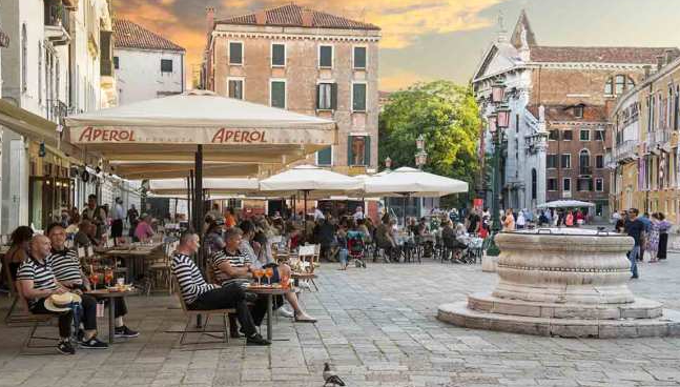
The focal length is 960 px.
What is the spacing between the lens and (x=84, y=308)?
9.21 meters

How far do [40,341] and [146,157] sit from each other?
503 cm

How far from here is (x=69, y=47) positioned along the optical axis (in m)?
30.9

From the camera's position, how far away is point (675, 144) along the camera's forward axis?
49648 mm

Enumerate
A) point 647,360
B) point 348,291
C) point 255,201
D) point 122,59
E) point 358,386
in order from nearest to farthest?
point 358,386 → point 647,360 → point 348,291 → point 255,201 → point 122,59

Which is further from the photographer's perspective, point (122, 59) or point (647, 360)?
point (122, 59)

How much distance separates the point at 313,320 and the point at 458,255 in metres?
13.1

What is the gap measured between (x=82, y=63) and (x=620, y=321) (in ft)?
91.8

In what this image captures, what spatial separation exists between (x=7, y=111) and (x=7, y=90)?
7552mm

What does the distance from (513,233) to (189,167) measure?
7.38m

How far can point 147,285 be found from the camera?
48.9 ft

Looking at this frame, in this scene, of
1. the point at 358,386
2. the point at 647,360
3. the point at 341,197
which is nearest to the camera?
the point at 358,386

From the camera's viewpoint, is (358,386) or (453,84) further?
(453,84)

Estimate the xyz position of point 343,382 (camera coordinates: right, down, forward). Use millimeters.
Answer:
(24, 1451, 7404)

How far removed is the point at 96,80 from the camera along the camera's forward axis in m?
41.8

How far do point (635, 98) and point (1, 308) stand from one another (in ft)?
175

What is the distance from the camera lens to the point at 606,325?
10.5 metres

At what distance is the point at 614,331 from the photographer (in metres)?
10.5

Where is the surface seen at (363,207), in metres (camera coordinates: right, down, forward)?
(1.03, 0.63, 42.88)

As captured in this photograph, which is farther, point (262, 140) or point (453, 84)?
point (453, 84)

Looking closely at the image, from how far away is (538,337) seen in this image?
10.5m

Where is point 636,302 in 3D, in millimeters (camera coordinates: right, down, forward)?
(3526, 1294, 11455)

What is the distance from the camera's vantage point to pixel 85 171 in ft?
90.6
